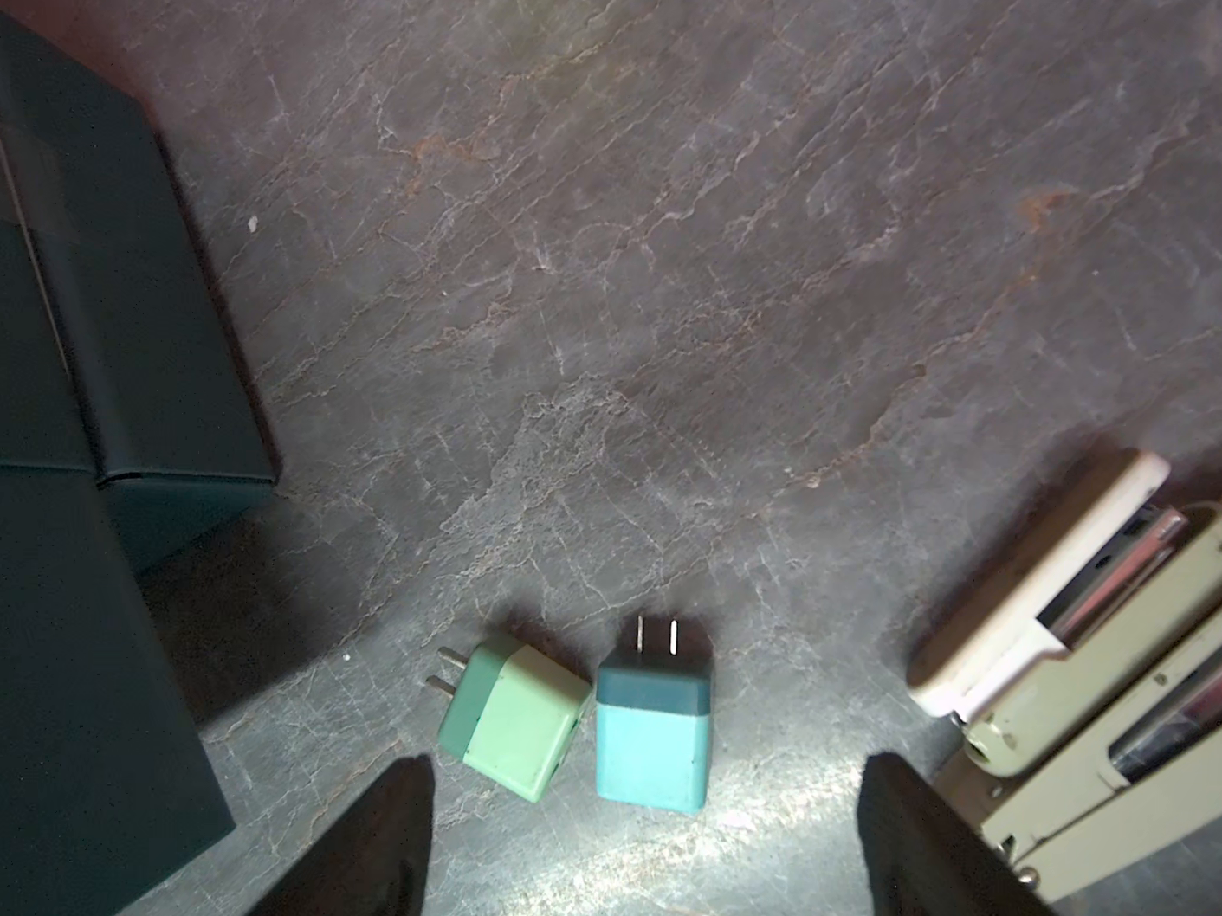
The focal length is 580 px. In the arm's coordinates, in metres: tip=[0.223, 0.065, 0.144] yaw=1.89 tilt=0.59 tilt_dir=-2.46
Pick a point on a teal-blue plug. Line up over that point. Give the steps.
Teal-blue plug: at (654, 732)
Where the gripper would land: (720, 633)
Error right in the image ≈ -0.020 m
Error up in the image ≈ -0.028 m
Image right, in the arm's axes = (cos(yaw), sin(yaw)) = (cos(1.89), sin(1.89)) = (-0.314, 0.949)
Image up, in the arm's axes = (-sin(yaw), cos(yaw)) = (-0.949, -0.314)
Move = error right × image right + error up × image up = -0.020 × (-0.314, 0.949) + (-0.028) × (-0.949, -0.314) = (0.033, -0.010) m
Goal = tip + move = (0.223, 0.065) + (0.033, -0.010) = (0.256, 0.055) m
Length of the move = √(0.033² + (-0.010)²) = 0.034 m
Already lined up (within 0.02 m)? 0.034 ≥ 0.02, so no
